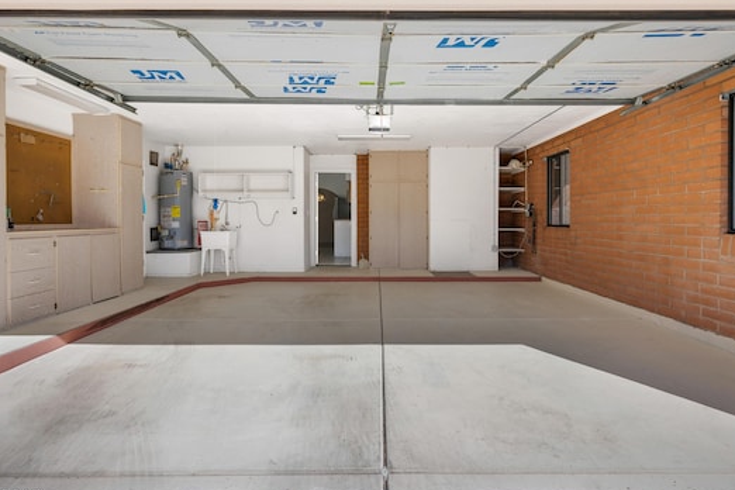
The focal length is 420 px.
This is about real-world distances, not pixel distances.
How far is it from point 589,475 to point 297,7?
230 centimetres

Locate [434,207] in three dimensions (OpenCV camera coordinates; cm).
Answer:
(135, -77, 840)

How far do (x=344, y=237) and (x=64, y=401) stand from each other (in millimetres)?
8897

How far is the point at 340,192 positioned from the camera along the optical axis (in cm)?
1366

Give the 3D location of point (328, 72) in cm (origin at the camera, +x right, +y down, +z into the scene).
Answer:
(-37, -165, 390)

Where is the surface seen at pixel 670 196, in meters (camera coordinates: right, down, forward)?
(3.06, -0.50, 4.16)

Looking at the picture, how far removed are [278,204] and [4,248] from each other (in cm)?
478

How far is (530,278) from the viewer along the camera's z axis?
741 cm

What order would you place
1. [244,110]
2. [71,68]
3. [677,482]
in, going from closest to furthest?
[677,482], [71,68], [244,110]

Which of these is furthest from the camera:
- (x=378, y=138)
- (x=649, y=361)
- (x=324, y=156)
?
(x=324, y=156)

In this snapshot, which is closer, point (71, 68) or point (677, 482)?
point (677, 482)

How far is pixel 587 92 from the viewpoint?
4517mm

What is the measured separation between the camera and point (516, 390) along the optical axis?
272 cm

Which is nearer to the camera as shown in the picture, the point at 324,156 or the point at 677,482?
the point at 677,482

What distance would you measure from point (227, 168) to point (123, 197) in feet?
8.89

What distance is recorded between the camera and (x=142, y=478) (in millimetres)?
1843

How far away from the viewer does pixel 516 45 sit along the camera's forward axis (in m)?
3.22

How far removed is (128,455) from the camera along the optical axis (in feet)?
6.58

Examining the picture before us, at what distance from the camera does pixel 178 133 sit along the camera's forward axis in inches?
276

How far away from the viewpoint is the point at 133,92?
4.71 meters

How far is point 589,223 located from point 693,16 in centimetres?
446

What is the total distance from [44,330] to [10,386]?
1.31 meters

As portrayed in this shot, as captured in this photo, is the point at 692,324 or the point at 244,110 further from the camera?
the point at 244,110
